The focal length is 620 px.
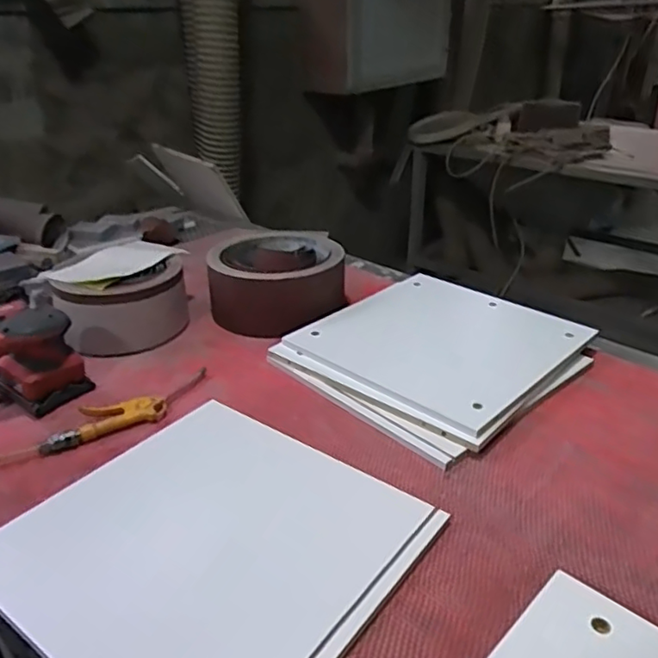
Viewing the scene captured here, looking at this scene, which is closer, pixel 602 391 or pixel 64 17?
pixel 602 391

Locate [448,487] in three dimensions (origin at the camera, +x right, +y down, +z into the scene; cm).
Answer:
(14.7, 19.5, 76.6)

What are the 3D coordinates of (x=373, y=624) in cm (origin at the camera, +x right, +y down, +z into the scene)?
(4.2, 27.9, 58.6)

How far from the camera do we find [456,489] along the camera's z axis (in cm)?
75.9

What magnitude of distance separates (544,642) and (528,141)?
246.5 centimetres

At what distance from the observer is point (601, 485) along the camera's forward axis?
0.761 m

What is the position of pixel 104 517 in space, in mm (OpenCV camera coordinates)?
(-312, 262, 865)

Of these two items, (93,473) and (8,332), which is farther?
(8,332)

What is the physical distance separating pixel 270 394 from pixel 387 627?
0.451 m

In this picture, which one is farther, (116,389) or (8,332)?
(116,389)

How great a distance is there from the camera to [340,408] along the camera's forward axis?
36.76 inches

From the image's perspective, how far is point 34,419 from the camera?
0.913 m

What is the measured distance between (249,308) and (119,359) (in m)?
0.242

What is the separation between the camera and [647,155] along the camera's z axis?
2357mm

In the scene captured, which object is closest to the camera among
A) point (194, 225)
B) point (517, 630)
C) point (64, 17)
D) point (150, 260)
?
point (517, 630)

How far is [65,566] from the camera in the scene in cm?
87.7

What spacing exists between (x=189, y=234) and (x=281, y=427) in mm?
1115

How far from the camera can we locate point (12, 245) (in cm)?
154.4

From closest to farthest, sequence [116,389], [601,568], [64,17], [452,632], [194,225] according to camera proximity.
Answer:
[452,632] < [601,568] < [116,389] < [194,225] < [64,17]

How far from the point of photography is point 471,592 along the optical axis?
24.51 inches

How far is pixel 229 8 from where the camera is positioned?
1981 mm

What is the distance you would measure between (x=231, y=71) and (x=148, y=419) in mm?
1522

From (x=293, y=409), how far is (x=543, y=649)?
1.759ft
